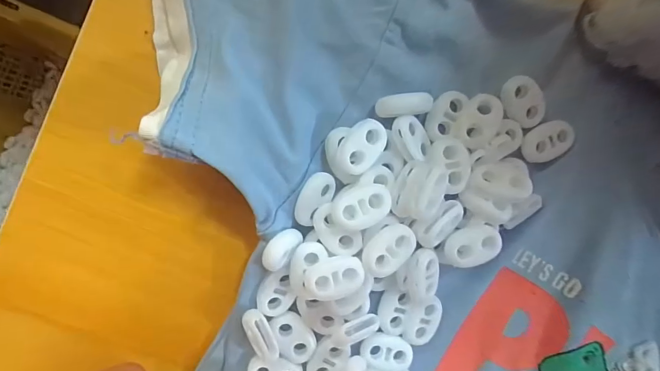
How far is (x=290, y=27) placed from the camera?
13.6 cm

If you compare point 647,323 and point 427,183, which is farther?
point 647,323

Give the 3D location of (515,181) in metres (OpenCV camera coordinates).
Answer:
(0.072, -0.002, 0.141)

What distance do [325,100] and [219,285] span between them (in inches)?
3.45

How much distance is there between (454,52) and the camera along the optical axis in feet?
0.488

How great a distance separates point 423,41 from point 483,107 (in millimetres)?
36

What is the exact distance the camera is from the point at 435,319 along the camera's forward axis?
0.505ft

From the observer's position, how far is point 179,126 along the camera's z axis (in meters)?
0.113

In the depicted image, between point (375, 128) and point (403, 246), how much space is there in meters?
0.045

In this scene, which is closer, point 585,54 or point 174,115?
point 174,115

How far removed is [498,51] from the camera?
0.152 metres

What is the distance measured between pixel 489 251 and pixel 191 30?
14.1cm

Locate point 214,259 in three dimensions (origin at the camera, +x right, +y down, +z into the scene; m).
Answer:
(-0.047, 0.031, 0.149)

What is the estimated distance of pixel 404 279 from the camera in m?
0.145

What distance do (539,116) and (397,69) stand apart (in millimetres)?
64

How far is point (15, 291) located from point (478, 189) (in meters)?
0.188

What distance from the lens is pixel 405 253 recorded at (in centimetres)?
13.5

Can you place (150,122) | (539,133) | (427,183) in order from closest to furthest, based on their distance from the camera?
1. (150,122)
2. (427,183)
3. (539,133)

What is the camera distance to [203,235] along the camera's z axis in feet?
0.487

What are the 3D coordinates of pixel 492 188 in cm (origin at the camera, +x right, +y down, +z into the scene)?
(6.4, 0.1, 14.2)

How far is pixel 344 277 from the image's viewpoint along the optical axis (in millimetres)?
134

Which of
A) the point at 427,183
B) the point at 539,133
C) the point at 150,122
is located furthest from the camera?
the point at 539,133

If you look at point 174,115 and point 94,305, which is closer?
point 174,115
